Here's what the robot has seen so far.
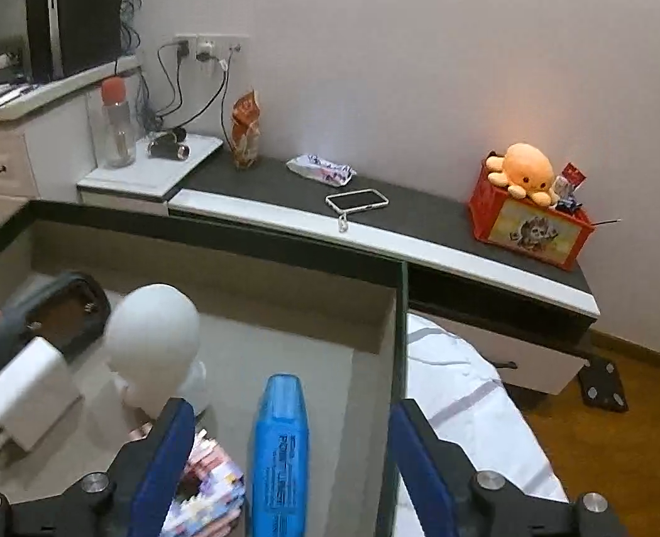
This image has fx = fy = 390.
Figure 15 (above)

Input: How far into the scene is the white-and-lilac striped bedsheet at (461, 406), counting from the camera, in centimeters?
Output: around 21.6 centimetres
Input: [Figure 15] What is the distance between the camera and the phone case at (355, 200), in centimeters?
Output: around 103.7 centimetres
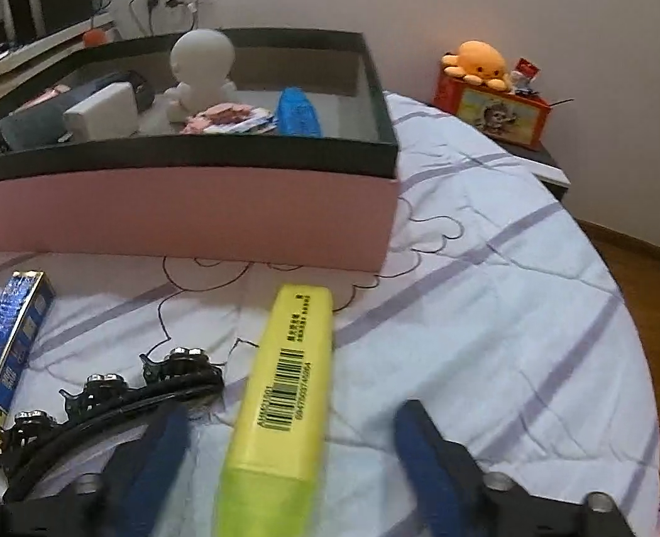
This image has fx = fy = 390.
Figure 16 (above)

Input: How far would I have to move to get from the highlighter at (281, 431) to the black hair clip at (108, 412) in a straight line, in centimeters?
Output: around 5.8 centimetres
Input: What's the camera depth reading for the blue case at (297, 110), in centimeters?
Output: around 24.3 centimetres
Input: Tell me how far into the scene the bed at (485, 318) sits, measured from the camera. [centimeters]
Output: around 15.3 centimetres
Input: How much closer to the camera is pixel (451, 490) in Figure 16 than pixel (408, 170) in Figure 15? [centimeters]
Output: 107.7 centimetres
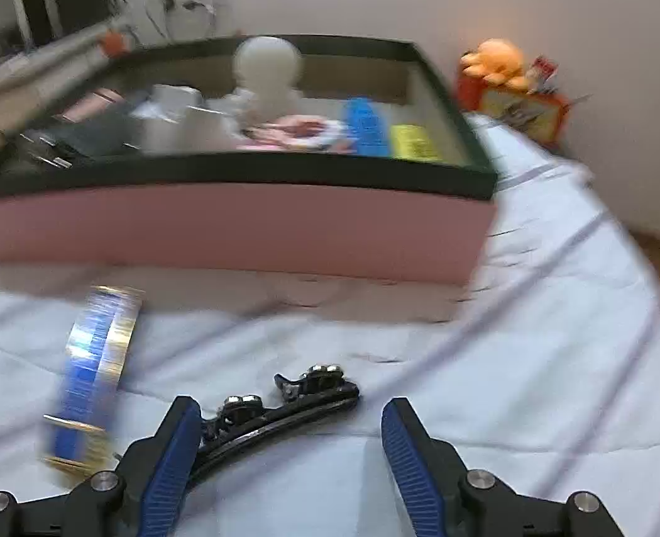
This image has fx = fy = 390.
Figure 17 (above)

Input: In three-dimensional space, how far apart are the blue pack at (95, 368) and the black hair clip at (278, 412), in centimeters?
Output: around 7.2 centimetres
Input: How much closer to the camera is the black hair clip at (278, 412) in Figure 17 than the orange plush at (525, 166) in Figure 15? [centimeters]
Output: 74.4 centimetres
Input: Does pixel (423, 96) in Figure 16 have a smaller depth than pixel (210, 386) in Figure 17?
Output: no
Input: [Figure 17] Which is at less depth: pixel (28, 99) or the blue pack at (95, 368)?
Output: the blue pack at (95, 368)
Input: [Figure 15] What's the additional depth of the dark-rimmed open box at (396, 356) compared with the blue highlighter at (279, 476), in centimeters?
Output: around 2.9 centimetres
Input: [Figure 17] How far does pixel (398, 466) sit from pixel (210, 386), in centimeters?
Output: around 7.4 centimetres
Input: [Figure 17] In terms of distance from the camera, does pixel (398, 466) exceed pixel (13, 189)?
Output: no
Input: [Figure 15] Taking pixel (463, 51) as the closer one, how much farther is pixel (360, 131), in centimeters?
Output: around 20.2 centimetres
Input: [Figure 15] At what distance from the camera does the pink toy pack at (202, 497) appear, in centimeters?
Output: around 13.3 centimetres
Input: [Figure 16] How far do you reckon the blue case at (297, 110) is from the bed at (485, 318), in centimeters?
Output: around 17.6 centimetres
